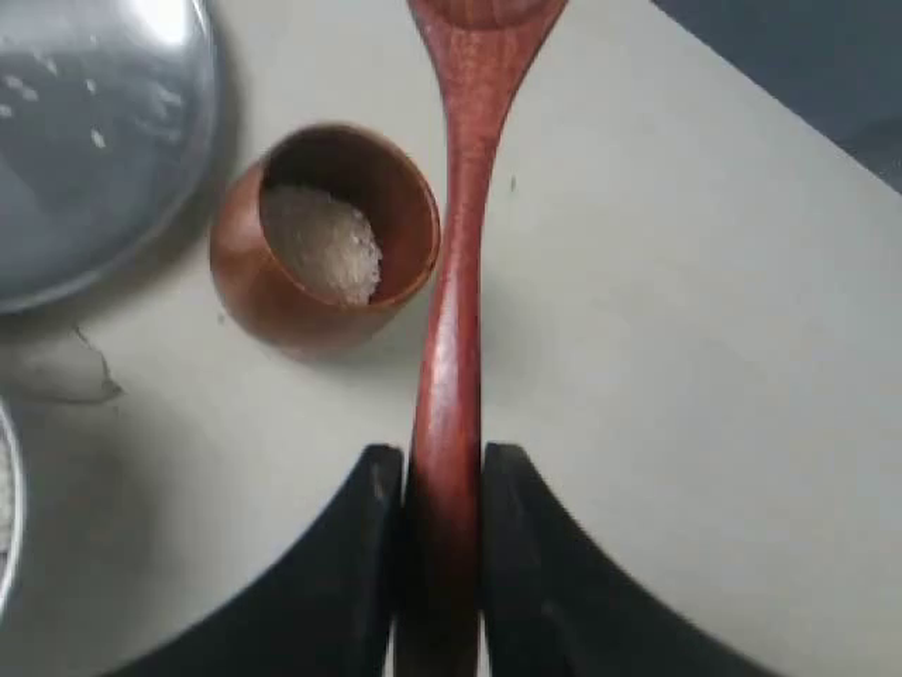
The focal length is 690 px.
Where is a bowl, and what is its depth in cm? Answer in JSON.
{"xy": [346, 161], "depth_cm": 25.5}
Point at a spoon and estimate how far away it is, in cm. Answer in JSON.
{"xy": [484, 43], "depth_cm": 12.8}
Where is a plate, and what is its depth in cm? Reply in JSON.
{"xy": [107, 81], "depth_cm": 27.7}
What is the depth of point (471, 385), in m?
0.107
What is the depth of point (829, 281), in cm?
47.9
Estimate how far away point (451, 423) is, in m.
0.104
